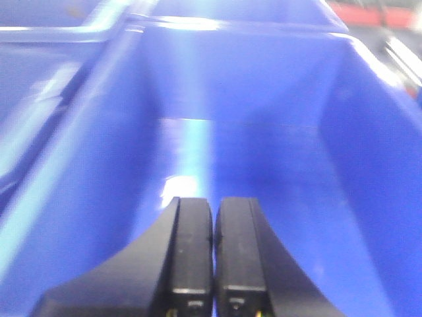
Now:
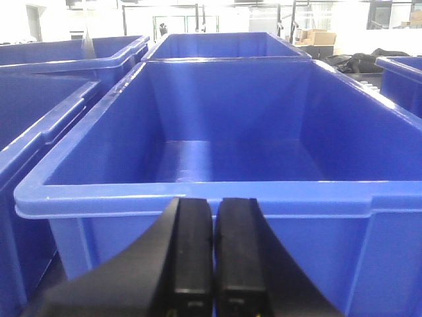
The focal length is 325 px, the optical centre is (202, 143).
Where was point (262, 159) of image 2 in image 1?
[269, 154]
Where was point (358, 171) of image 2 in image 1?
[385, 209]
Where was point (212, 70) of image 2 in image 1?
[222, 39]
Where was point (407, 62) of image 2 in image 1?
out of view
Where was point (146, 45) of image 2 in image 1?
out of view
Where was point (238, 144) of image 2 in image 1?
[244, 128]
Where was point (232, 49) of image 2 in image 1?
out of view
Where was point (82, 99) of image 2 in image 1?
[51, 97]
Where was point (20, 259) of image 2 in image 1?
out of view
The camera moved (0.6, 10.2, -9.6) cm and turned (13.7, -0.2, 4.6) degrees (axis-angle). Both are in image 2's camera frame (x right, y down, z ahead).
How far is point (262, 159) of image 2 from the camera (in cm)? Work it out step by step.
In image 1: (269, 154)
Lens distortion: small
With the camera's turn undone = (269, 154) rotated by (-13.7, 0.2, -4.6) degrees = (277, 228)
Disparity in y = 228 − 159 = 69 px
Pixels from centre = 228 − 143 = 85 px
Depth = (focal length × move down − pixels from centre × move ahead) / disparity = (325 × 10.2 − 85 × (-9.6)) / 69 = (3315 − (-816)) / 69 = 4131 / 69 = 59.9 cm
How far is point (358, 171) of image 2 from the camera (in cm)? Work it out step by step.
In image 1: (385, 209)
Lens distortion: small
With the camera's turn undone = (385, 209) rotated by (-13.7, 0.2, -4.6) degrees = (409, 279)
Disparity in y = 279 − 171 = 108 px
Pixels from centre = 279 − 143 = 136 px
Depth = (focal length × move down − pixels from centre × move ahead) / disparity = (325 × 10.2 − 136 × (-9.6)) / 108 = (3315 − (-1305.6)) / 108 = 4620.6 / 108 = 42.8 cm
